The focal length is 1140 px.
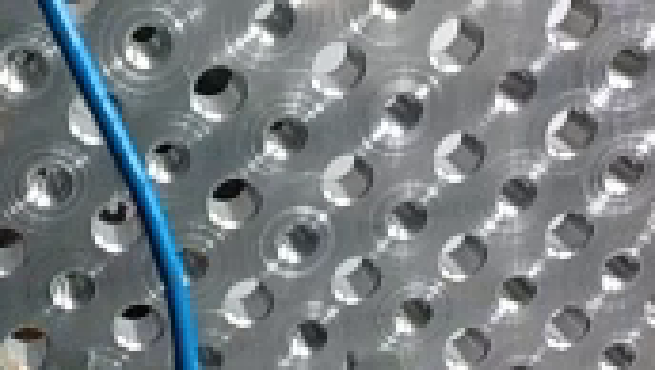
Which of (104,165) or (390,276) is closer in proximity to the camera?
(104,165)

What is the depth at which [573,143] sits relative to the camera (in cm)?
21.0

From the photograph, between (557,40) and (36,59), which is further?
(557,40)

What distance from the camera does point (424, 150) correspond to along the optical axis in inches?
7.89

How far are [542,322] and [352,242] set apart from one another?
0.142 ft

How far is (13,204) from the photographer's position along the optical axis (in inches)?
7.23

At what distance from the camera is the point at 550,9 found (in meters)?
0.196

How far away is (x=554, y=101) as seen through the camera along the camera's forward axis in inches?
8.01

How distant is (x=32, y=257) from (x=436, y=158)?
0.071 meters

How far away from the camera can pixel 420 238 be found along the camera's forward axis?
0.679ft

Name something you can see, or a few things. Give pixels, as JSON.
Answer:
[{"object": "thin blue cable", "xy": [85, 89]}]

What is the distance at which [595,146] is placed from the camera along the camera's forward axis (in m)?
0.209

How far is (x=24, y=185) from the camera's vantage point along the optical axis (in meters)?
0.183

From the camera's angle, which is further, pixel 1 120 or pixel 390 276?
pixel 390 276

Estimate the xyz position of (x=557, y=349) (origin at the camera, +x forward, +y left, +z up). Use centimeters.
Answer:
(22.5, -4.4, -3.2)

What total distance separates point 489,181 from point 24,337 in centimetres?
8.7

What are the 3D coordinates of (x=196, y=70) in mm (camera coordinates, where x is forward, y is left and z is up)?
(183, 21, 18)

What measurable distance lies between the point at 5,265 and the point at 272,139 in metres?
0.050
